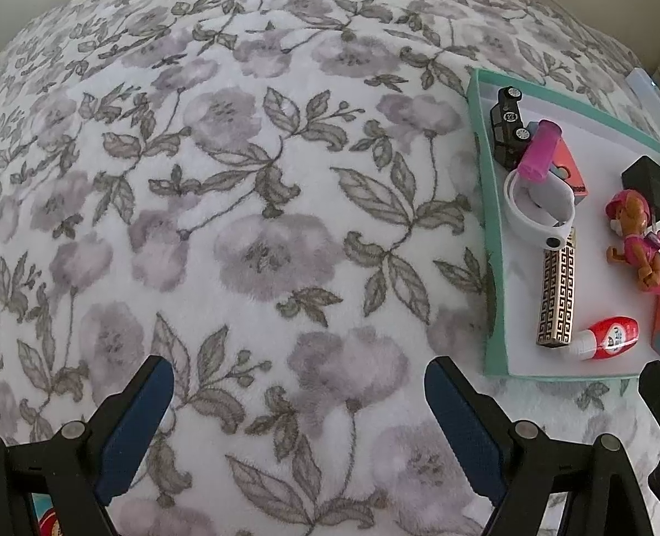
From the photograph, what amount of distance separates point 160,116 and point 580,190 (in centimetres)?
34.5

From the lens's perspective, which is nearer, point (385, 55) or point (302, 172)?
point (302, 172)

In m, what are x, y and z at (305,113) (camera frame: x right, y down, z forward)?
(-0.017, -0.119, 0.243)

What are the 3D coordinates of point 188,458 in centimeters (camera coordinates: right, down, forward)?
(-8.2, 11.5, 16.8)

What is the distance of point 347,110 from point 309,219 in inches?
3.96

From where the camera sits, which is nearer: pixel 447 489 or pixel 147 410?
pixel 147 410

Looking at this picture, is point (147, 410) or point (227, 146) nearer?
point (147, 410)

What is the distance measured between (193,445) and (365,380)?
0.110 m

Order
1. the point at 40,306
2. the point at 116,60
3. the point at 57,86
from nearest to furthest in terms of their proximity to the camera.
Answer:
1. the point at 40,306
2. the point at 116,60
3. the point at 57,86

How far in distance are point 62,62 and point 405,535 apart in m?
0.634

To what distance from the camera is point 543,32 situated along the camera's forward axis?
296mm

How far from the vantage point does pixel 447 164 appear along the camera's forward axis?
22.9 centimetres

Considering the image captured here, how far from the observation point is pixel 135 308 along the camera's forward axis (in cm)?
19.7

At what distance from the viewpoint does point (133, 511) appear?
0.151 metres

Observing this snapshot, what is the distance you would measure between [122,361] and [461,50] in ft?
1.304

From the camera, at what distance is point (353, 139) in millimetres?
235

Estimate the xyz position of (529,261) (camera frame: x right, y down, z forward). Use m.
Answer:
(0.138, -0.004, 0.205)

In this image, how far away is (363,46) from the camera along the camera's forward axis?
26.3 centimetres

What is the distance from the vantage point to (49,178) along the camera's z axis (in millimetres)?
231

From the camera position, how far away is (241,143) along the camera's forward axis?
235 millimetres

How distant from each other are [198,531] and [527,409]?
0.219 metres

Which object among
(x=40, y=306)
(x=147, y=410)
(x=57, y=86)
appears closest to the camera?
(x=147, y=410)

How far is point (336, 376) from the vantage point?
0.186 m
